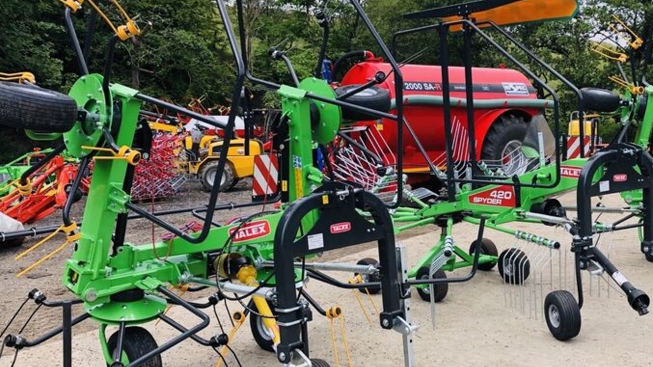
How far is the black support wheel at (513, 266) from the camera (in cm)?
566.8
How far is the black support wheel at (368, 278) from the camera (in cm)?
448.2
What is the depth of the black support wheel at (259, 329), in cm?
410.9
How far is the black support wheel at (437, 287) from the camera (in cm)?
523.2
